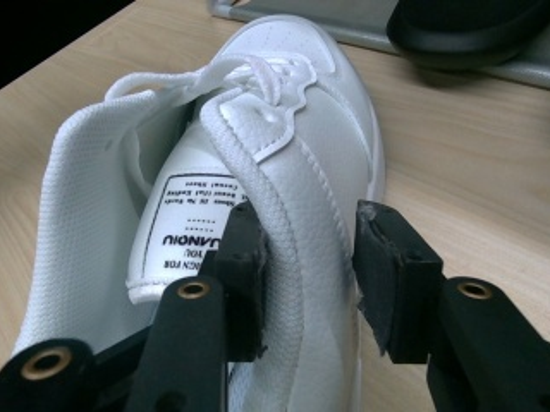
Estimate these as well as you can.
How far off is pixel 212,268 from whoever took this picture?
8.2 cm, roughly.
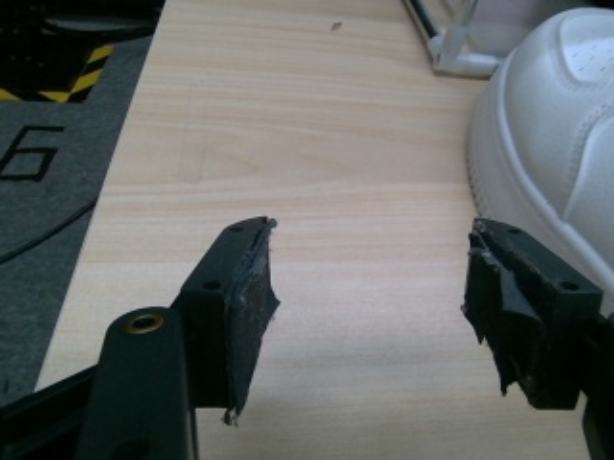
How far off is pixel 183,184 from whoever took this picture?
17.4 cm, roughly.
